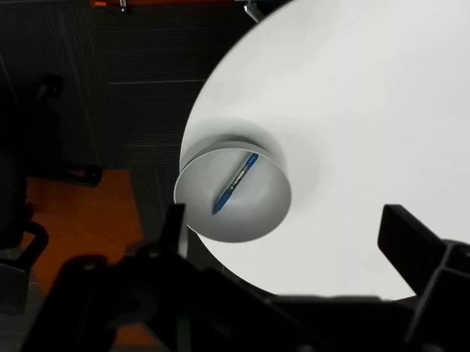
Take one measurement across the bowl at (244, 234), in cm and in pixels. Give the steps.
Actual size ≈ 15.4 cm
Opposite edges: (211, 150), (256, 238)
Apparent size = sqrt((256 - 211)^2 + (238 - 150)^2) = 99 px
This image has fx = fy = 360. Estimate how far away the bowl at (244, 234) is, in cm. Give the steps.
Distance = focal length * actual size / apparent size = 360 * 15.4 / 99 = 56.0 cm
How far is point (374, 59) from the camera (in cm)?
46.7
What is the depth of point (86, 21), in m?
1.129
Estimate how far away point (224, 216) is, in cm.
59.1
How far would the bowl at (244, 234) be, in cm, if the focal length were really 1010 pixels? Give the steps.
Distance = focal length * actual size / apparent size = 1010 * 15.4 / 99 = 157.1 cm
